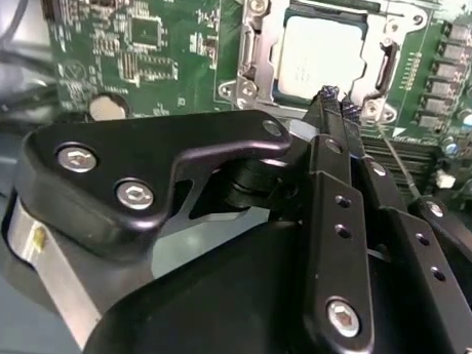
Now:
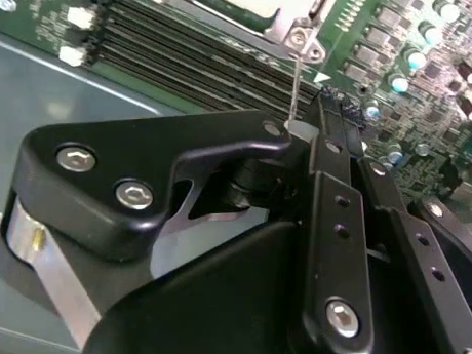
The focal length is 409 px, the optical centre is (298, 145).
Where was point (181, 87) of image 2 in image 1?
hidden
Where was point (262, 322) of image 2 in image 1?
on the gripper
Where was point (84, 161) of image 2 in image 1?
on the gripper
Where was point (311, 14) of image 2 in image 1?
[377, 87]
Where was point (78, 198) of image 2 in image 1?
on the gripper
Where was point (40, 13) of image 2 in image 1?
hidden
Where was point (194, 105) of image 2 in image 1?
hidden
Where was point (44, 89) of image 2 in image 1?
hidden
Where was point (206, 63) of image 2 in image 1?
hidden
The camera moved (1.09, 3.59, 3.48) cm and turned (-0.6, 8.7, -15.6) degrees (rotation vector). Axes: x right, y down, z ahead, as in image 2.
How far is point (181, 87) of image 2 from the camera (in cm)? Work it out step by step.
Same point in image 1: hidden, so can't triangulate
Estimated depth ≈ 21.6 cm
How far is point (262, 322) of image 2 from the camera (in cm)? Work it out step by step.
Same point in image 1: it moves with the camera, so can't triangulate
Estimated depth ≈ 6.4 cm
